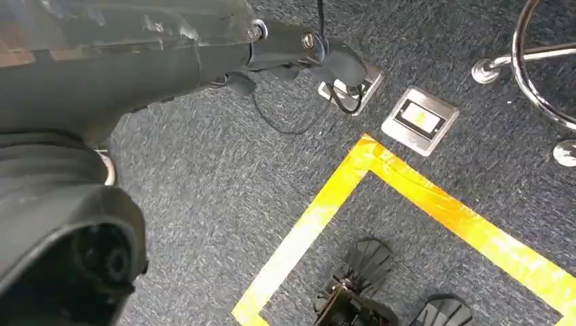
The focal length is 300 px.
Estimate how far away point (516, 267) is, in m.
0.545
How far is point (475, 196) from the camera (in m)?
0.578
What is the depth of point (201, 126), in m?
0.857
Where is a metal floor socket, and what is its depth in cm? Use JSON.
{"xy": [418, 121], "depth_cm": 62.6}
